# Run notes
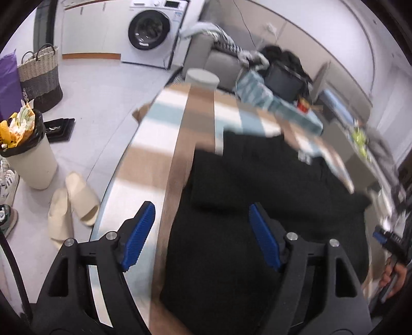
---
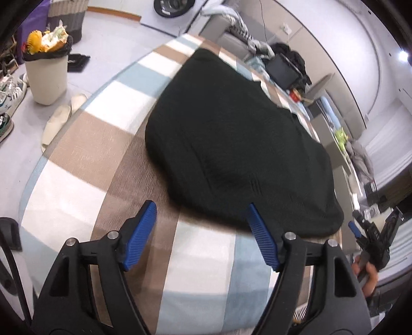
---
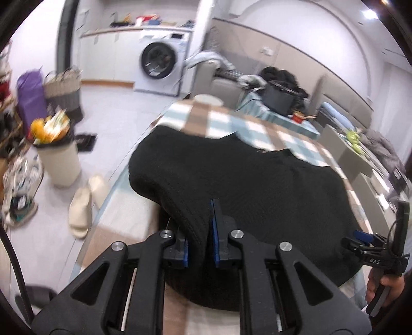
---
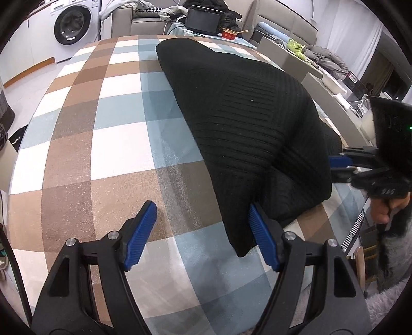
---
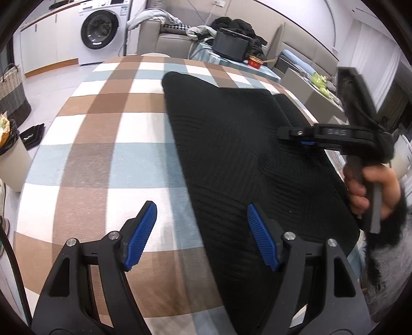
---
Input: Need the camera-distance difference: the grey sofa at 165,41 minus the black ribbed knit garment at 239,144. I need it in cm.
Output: 96.6cm
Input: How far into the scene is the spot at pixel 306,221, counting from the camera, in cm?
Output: 16.2cm
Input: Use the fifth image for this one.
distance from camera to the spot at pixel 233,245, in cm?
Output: 12.7cm
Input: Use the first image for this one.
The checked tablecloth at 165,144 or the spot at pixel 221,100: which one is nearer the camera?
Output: the checked tablecloth at 165,144
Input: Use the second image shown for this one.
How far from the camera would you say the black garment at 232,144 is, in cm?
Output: 18.1cm
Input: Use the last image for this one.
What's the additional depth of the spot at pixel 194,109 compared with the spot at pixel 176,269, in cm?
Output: 10.1cm
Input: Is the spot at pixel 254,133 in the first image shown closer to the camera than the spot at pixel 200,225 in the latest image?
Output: no
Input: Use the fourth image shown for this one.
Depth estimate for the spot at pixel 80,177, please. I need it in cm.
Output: 12.1cm
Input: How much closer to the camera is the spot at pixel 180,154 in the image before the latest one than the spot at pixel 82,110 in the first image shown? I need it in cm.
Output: 66.9cm
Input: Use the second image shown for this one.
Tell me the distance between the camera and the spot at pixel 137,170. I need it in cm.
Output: 12.8cm
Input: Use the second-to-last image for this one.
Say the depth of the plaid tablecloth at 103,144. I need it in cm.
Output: 14.6cm
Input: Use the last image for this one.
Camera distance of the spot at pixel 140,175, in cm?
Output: 16.4cm
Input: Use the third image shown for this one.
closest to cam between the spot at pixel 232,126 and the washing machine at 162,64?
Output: the spot at pixel 232,126
